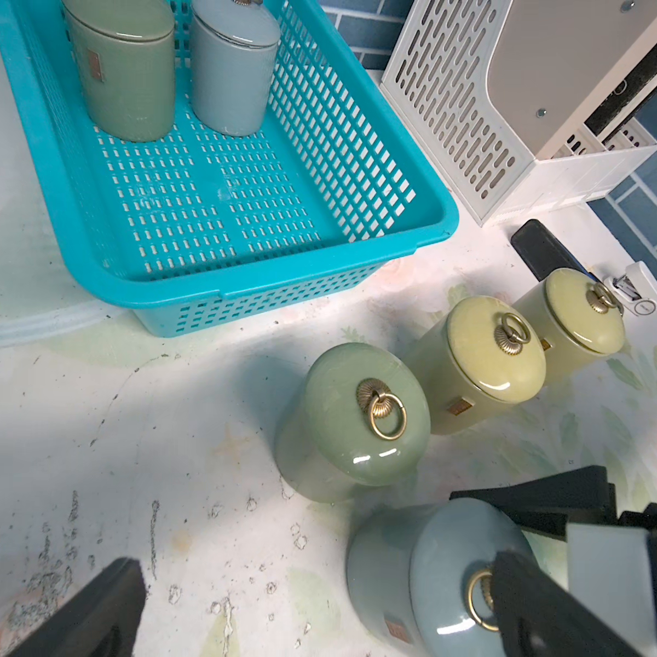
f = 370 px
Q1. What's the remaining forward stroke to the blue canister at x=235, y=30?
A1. 0.338 m

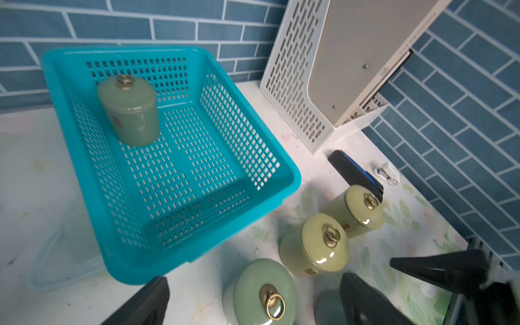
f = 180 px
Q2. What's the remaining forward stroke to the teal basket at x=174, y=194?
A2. 0.213 m

